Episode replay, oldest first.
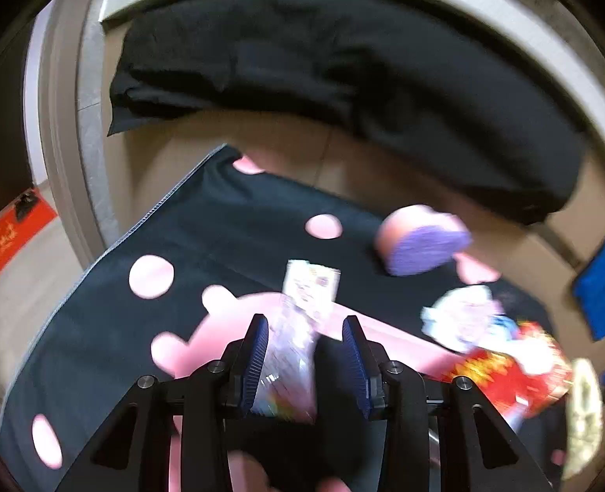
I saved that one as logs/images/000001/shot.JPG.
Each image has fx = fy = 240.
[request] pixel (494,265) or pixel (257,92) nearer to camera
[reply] Pixel (257,92) is nearer the lens.
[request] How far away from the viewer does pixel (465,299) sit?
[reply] Depth: 0.182 meters.
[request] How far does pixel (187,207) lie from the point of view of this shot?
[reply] Looks like 0.219 meters.
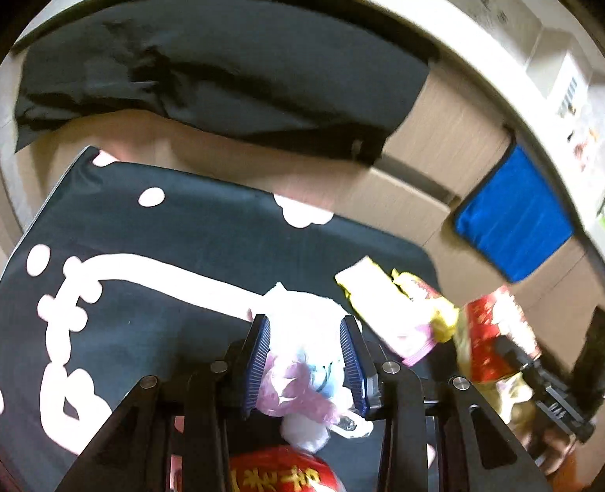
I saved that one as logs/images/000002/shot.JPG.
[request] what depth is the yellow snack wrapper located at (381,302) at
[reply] 0.243 meters.
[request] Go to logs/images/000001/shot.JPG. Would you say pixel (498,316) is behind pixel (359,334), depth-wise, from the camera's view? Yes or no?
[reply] yes
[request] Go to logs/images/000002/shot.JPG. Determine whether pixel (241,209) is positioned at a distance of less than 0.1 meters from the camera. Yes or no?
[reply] no
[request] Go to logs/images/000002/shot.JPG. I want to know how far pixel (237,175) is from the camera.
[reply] Roughly 0.295 meters from the viewpoint.
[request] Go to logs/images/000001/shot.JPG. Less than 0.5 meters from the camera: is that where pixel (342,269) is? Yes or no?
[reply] yes
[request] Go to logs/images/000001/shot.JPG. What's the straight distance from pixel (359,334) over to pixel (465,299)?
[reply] Close to 0.154 meters.
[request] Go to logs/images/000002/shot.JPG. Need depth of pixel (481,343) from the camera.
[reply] Somewhere near 0.161 meters.
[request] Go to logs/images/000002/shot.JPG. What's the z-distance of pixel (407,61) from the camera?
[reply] Close to 0.173 meters.
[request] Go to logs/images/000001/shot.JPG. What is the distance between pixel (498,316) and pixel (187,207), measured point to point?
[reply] ~0.320 meters
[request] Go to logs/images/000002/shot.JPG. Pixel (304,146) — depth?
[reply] 0.237 meters.
